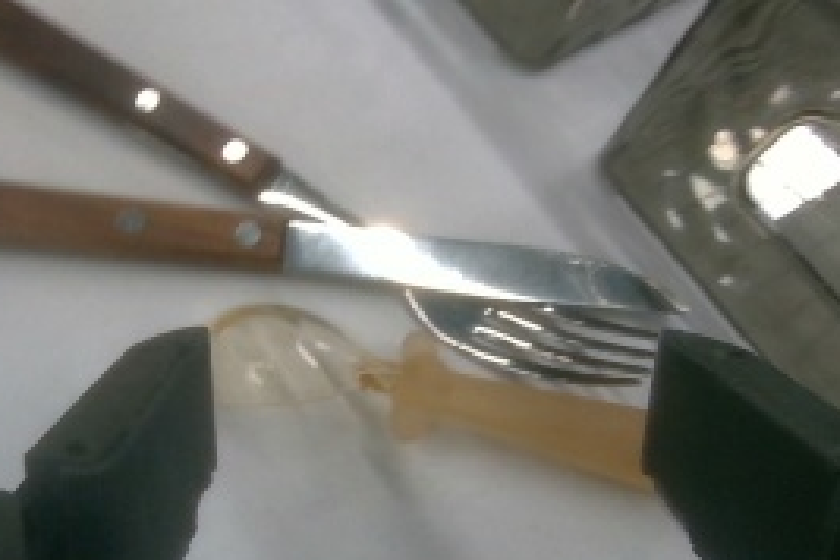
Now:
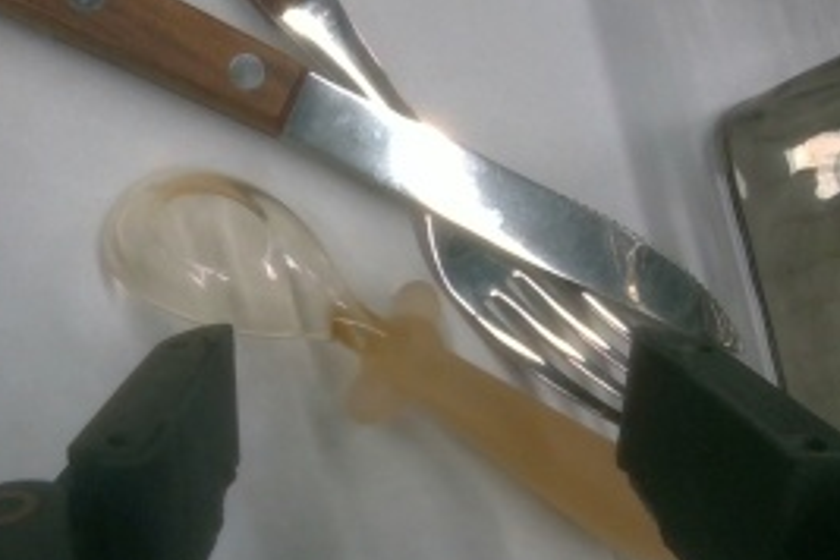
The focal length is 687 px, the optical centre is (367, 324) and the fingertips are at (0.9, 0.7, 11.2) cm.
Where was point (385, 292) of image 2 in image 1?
[392, 346]
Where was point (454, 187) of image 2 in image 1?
[418, 264]
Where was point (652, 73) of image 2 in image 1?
[535, 146]
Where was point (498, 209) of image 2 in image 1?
[456, 268]
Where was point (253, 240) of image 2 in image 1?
[285, 340]
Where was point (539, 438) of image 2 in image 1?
[545, 412]
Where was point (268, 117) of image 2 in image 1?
[271, 259]
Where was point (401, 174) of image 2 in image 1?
[376, 268]
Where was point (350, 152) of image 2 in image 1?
[335, 265]
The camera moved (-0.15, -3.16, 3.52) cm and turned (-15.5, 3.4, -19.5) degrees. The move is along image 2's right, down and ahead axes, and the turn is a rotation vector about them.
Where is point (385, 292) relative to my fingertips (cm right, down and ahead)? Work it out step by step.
Same point in image 1: (392, 346)
Lens distortion: small
With the camera's turn undone = (392, 346) rotated by (15.5, -3.4, 19.5) degrees = (375, 161)
Parallax in y = 161 - 292 = -131 px
Pixels from centre = 161 - 324 = -163 px
Depth = (focal length * move down - pixels from centre * move ahead) / parallax = (687 * (-3.16) - (-163) * 3.52) / (-131) = (-2170.92 - (-573.76)) / (-131) = -1597.16 / (-131) = 12.2 cm
Right of the camera = (x - centre x) * depth / focal length = (385 - 367) * 12.2 / 687 = 0.3 cm
Down from the camera = (y - centre y) * depth / focal length = (292 - 324) * 12.2 / 687 = -0.6 cm
Offset = (right, down, depth) - fingertips = (0.3, -0.6, 12.2) - (0.9, 0.7, 11.2) = (-0.6, -1.3, 1.0) cm
Is that point where the fingertips would close? maybe
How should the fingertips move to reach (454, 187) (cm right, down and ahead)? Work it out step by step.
Same point in image 1: (418, 264)
Lens distortion: small
With the camera's turn undone = (418, 264) rotated by (15.5, -3.4, 19.5) degrees = (430, 87)
Parallax in y = 87 - 187 = -100 px
Pixels from centre = 87 - 324 = -237 px
Depth = (focal length * move down - pixels from centre * move ahead) / parallax = (687 * (-3.16) - (-237) * 3.52) / (-100) = (-2170.92 - (-834.24)) / (-100) = -1336.68 / (-100) = 13.4 cm
Right of the camera = (x - centre x) * depth / focal length = (454 - 367) * 13.4 / 687 = 1.7 cm
Down from the camera = (y - centre y) * depth / focal length = (187 - 324) * 13.4 / 687 = -2.7 cm
Offset = (right, down, depth) - fingertips = (1.7, -2.7, 13.4) - (0.9, 0.7, 11.2) = (0.8, -3.4, 2.2) cm
Is that point where the fingertips would close? no
